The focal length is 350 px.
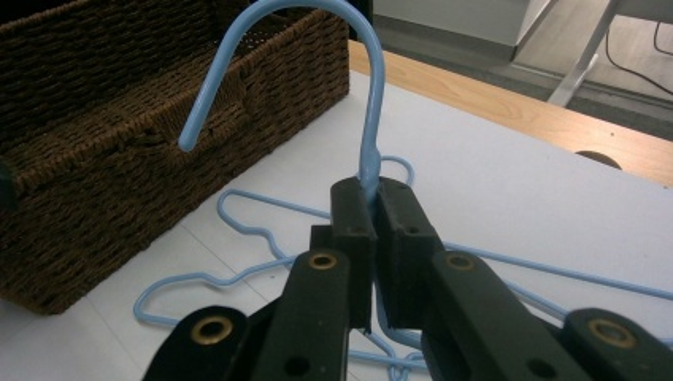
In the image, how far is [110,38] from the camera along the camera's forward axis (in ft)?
1.387

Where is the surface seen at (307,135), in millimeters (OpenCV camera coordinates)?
(-32, -61, 388)

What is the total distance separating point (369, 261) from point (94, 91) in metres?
0.504

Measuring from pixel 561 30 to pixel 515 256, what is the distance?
1.951m

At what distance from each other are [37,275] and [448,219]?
32.0 cm

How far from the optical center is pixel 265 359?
4.7cm

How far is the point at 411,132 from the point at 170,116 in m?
0.241

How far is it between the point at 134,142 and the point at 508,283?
0.297m

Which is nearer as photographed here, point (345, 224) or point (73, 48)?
point (345, 224)

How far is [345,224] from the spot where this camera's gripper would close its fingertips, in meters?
0.030

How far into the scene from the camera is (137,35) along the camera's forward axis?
0.444 m

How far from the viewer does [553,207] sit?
1.000ft

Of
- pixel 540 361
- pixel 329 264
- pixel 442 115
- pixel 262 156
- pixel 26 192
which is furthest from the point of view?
pixel 442 115

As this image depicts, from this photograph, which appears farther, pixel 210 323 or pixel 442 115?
pixel 442 115

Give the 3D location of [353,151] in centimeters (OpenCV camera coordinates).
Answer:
(1.8, -4.1, 36.7)

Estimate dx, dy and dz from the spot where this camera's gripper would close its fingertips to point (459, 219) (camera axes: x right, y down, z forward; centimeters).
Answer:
(10.0, 2.0, 19.2)

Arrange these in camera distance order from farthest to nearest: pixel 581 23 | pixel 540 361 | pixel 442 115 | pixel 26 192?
pixel 581 23 > pixel 442 115 > pixel 26 192 > pixel 540 361

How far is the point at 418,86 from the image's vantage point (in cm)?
46.8

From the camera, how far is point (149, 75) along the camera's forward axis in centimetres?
48.4

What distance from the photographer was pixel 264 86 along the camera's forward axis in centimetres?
31.8

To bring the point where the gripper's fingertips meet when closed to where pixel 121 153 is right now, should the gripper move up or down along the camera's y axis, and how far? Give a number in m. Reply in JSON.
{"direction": "up", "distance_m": 0.033}

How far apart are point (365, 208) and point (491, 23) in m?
1.758

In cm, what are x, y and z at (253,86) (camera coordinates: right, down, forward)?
(-7.3, -9.2, 30.6)

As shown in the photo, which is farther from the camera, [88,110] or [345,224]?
[88,110]

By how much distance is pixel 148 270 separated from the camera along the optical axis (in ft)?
0.959

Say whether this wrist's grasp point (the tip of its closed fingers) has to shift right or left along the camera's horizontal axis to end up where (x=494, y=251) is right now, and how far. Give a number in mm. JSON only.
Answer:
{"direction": "right", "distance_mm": 121}

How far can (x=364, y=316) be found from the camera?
7.8 cm
